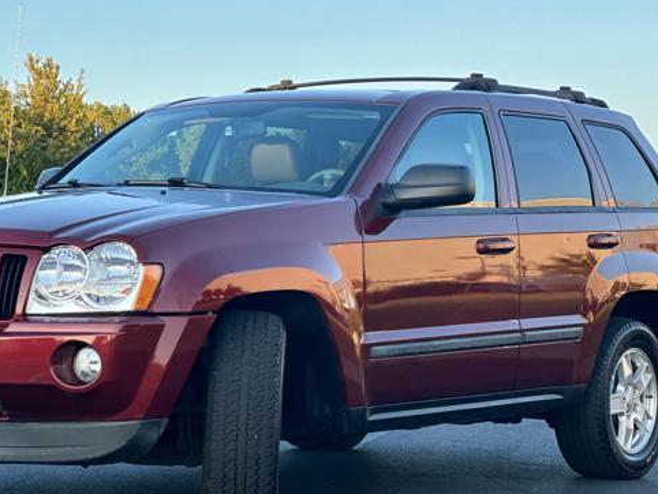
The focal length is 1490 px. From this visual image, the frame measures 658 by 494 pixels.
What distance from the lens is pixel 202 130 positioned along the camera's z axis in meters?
7.09

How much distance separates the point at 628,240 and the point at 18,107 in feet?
226

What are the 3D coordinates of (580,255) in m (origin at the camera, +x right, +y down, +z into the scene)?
(1.25, 0.04, 7.39)

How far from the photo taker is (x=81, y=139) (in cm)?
7574

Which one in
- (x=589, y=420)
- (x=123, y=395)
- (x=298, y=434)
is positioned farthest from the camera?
(x=589, y=420)

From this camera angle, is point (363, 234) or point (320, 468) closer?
point (363, 234)

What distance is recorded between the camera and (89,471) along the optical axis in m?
7.22

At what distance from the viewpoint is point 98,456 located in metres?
5.26

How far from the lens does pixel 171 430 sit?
5.77 metres

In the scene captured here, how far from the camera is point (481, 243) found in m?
6.65

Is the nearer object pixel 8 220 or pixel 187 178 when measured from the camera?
pixel 8 220

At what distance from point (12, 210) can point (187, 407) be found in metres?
1.01

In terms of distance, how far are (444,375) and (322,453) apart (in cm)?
207

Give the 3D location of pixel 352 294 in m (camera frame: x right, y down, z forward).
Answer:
(0.10, 0.19, 5.95)

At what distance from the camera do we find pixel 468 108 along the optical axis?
7110 mm

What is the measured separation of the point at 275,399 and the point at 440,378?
4.04 ft

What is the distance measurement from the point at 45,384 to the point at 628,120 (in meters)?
4.55

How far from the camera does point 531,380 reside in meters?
7.05

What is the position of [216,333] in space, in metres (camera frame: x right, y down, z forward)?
(-0.42, 0.32, 5.53)

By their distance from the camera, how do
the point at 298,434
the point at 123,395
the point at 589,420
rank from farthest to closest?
the point at 589,420, the point at 298,434, the point at 123,395

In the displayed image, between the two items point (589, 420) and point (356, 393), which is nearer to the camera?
point (356, 393)

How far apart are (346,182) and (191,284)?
1.14 meters

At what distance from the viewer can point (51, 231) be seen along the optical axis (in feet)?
17.4
